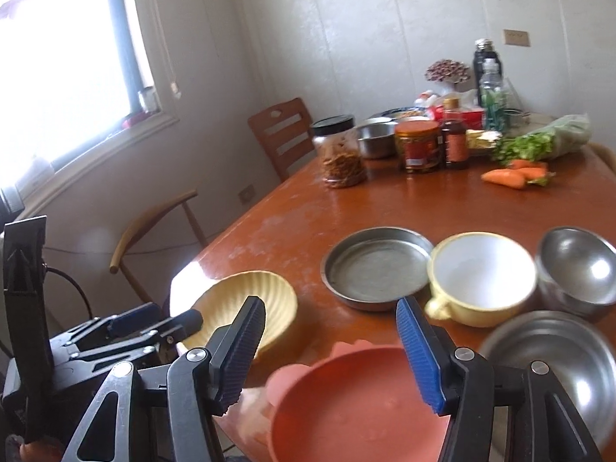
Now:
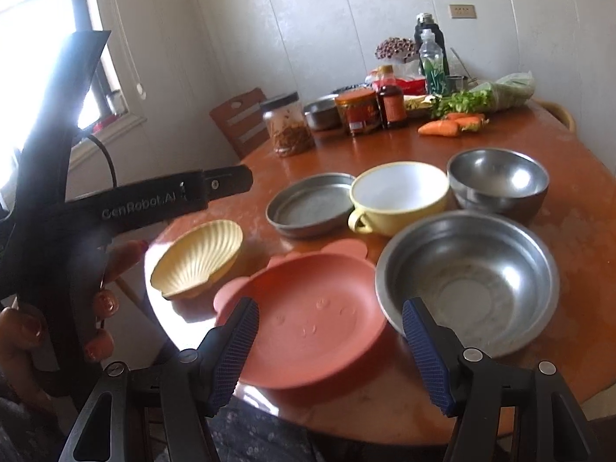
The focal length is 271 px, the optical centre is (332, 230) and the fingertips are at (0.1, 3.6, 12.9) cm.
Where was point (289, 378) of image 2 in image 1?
out of view
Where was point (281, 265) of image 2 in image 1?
[349, 355]
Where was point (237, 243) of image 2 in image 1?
[290, 312]
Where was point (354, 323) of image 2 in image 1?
[427, 431]
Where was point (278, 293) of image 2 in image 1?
[344, 386]
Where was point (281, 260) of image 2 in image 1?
[348, 348]
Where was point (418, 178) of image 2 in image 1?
[504, 259]
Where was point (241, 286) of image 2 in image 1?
[302, 375]
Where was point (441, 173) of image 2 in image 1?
[528, 258]
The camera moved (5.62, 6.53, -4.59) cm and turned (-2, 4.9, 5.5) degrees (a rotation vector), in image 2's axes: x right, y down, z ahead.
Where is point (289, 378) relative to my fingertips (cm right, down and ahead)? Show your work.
Match in image 1: out of view, so can't triangulate
Depth by eye: about 17.8 cm
Right of the camera: about -3.2 cm
Down from the camera: about 11.0 cm
Offset = (right, down, depth) - fingertips = (-3.2, 11.0, 17.8) - (0.1, 3.6, 12.9) = (-3.3, 7.4, 4.9) cm
Would the fingertips close on that exact spot? no
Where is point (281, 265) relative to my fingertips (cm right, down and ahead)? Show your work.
Match in image 1: (349, 355)
Lens distortion: too large to triangulate
Depth by eye: about 26.0 cm
Right of the camera = (x - centre x) * depth / focal length = (281 - 332) * 26.0 / 271 = -4.9 cm
Down from the camera = (y - centre y) * depth / focal length = (265 - 230) * 26.0 / 271 = 3.4 cm
Offset = (right, down, depth) - fingertips = (-4.9, 3.4, 26.0) - (0.1, 3.6, 12.9) = (-5.0, -0.2, 13.1) cm
Would the fingertips close on that exact spot? no
